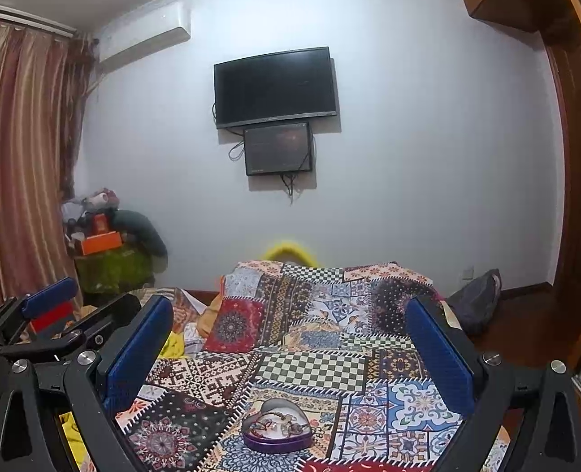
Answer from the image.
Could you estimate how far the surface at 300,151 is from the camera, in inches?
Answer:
Roughly 59.7 in from the viewpoint.
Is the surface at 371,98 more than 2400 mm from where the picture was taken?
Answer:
No
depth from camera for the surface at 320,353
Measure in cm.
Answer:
54.5 cm or so.
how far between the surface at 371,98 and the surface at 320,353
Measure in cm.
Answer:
approx 144.0 cm
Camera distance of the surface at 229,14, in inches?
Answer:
That's 55.8 in.
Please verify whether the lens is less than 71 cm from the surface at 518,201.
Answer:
No
